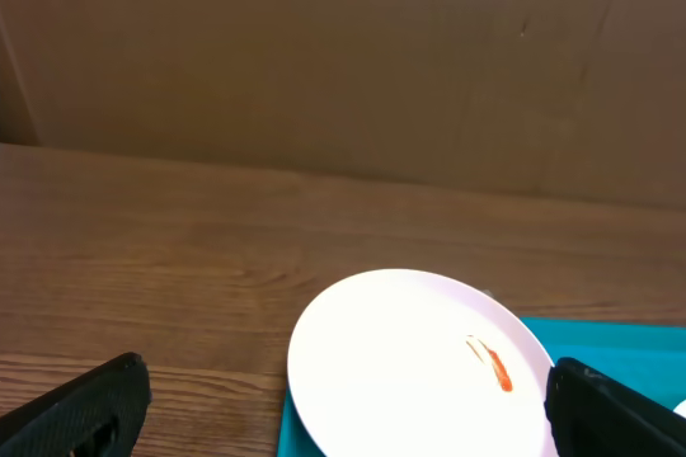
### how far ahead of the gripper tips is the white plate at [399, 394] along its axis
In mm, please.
137 millimetres

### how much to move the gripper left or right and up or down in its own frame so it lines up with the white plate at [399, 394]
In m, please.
Right: 0.036 metres and down: 0.158 metres

